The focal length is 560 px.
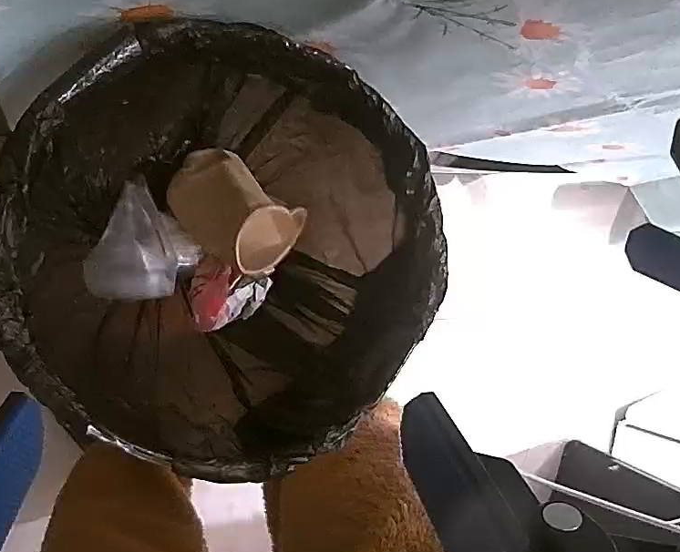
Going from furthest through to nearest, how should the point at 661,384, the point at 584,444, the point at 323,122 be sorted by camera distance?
the point at 661,384 → the point at 584,444 → the point at 323,122

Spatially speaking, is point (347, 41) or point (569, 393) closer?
point (347, 41)

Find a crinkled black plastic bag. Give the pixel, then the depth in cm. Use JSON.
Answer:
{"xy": [163, 380], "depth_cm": 33.0}

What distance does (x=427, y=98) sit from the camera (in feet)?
1.175

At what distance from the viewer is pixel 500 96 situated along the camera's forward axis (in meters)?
0.333

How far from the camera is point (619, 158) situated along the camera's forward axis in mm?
507

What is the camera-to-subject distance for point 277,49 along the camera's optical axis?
0.287 meters

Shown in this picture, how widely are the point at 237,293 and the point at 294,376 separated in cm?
6.9

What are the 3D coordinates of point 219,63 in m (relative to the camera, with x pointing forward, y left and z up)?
(0.299, 0.066, 0.121)

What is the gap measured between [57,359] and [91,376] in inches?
1.00

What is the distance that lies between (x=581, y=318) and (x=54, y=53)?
1280 mm

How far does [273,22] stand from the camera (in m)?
0.261

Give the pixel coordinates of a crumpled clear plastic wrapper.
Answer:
[133,250]

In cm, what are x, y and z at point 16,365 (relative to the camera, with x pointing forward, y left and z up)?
(23.1, 15.0, -4.4)

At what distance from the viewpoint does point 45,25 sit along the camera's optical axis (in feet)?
0.670

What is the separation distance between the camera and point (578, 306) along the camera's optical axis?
1.259 meters

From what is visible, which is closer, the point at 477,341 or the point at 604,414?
the point at 477,341

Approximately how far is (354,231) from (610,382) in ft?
4.205

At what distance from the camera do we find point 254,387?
36.1 centimetres
